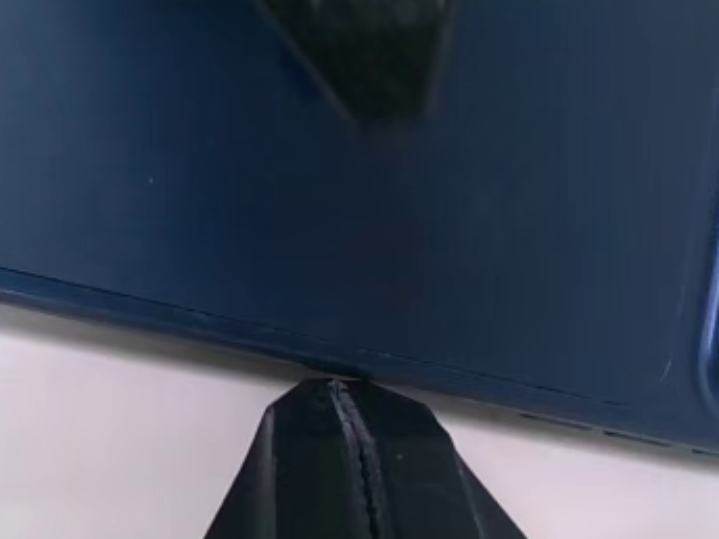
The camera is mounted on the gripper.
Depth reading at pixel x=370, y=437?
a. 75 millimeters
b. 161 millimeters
a.
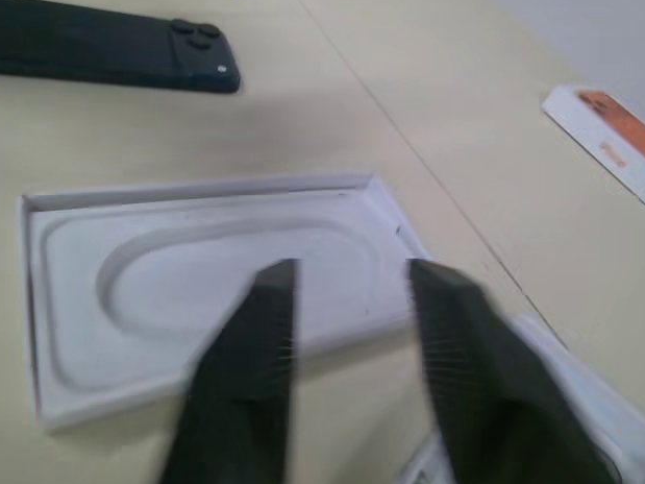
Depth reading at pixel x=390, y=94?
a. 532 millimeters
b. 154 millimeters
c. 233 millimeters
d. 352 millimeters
d.
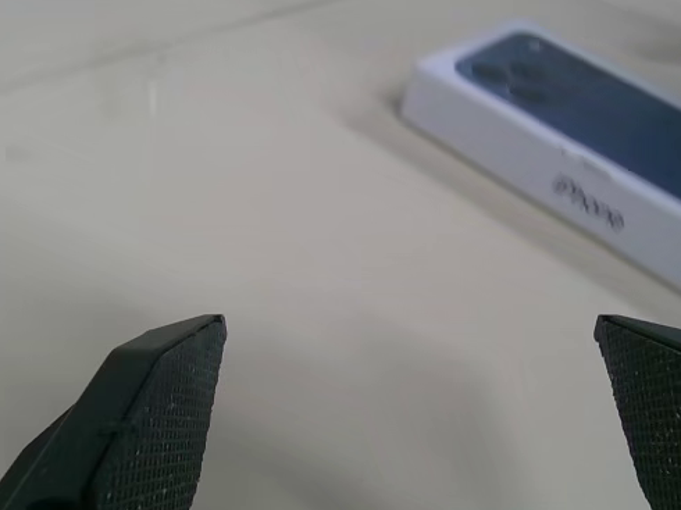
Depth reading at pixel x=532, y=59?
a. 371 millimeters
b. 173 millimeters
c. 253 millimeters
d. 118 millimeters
c.
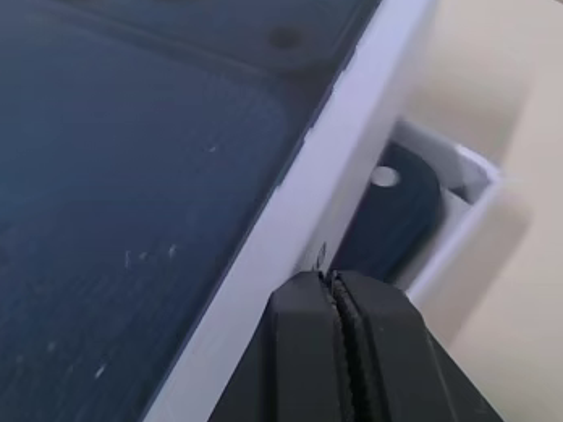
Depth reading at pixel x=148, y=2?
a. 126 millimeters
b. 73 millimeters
a.
